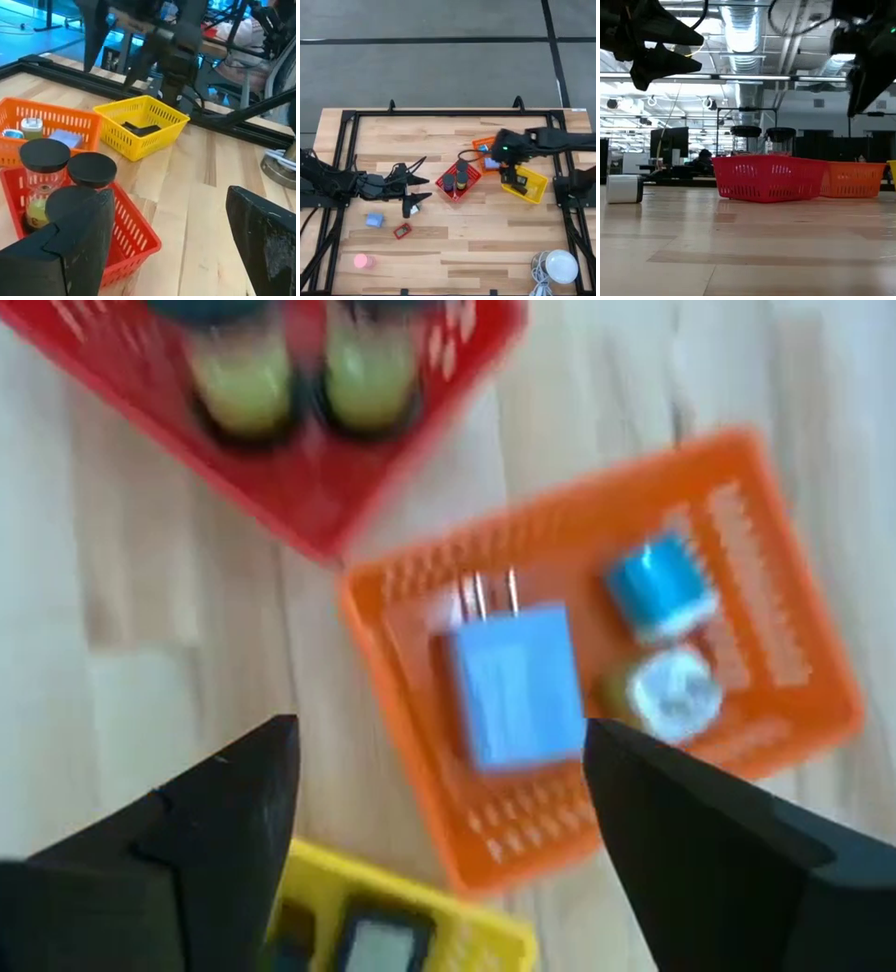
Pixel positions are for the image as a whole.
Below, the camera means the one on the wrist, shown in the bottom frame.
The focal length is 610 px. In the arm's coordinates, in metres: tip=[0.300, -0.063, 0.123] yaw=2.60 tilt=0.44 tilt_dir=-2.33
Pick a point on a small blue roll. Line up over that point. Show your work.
Small blue roll: pixel (652, 580)
Spot straight below the gripper: (392, 714)
Offset right in the image ≈ 0.099 m
Offset up in the image ≈ 0.048 m
Image right, in the arm's axes = (cos(yaw), sin(yaw)) = (cos(2.60), sin(2.60)) = (-0.857, 0.516)
Image up, in the arm's axes = (-sin(yaw), cos(yaw)) = (-0.516, -0.857)
Move = offset right * image right + offset up * image up = 0.099 * (-0.857, 0.516) + 0.048 * (-0.516, -0.857) = (-0.110, 0.010) m
Target = tip + move = (0.300, -0.063) + (-0.110, 0.010) = (0.190, -0.053) m
Length of the move = sqrt((-0.110)^2 + 0.010^2) = 0.110 m
Lined up already (within 0.02 m)? 0.110 >= 0.02, so no
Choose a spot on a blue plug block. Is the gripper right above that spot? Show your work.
Blue plug block: pixel (516, 691)
Spot straight below the gripper: (392, 714)
Offset right in the image ≈ 0.048 m
Offset up in the image ≈ 0.008 m
Image right, in the arm's axes = (cos(yaw), sin(yaw)) = (cos(2.60), sin(2.60)) = (-0.857, 0.516)
Image up, in the arm's axes = (-sin(yaw), cos(yaw)) = (-0.516, -0.857)
Move = offset right * image right + offset up * image up = 0.048 * (-0.857, 0.516) + 0.008 * (-0.516, -0.857) = (-0.045, 0.018) m
Target = tip + move = (0.300, -0.063) + (-0.045, 0.018) = (0.255, -0.045) m
Length of the move = sqrt((-0.045)^2 + 0.018^2) = 0.048 m
Lined up (within 0.02 m)? 0.048 >= 0.02, so no
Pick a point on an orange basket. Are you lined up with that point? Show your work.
Orange basket: pixel (723, 508)
Spot straight below the gripper: (392, 714)
Offset right in the image ≈ 0.123 m
Offset up in the image ≈ 0.074 m
Image right, in the arm's axes = (cos(yaw), sin(yaw)) = (cos(2.60), sin(2.60)) = (-0.857, 0.516)
Image up, in the arm's axes = (-sin(yaw), cos(yaw)) = (-0.516, -0.857)
Move = offset right * image right + offset up * image up = 0.123 * (-0.857, 0.516) + 0.074 * (-0.516, -0.857) = (-0.144, 0.000) m
Target = tip + move = (0.300, -0.063) + (-0.144, 0.000) = (0.156, -0.063) m
Length of the move = sqrt((-0.144)^2 + 0.000^2) = 0.144 m
Lined up (within 0.02 m)? 0.144 >= 0.02, so no
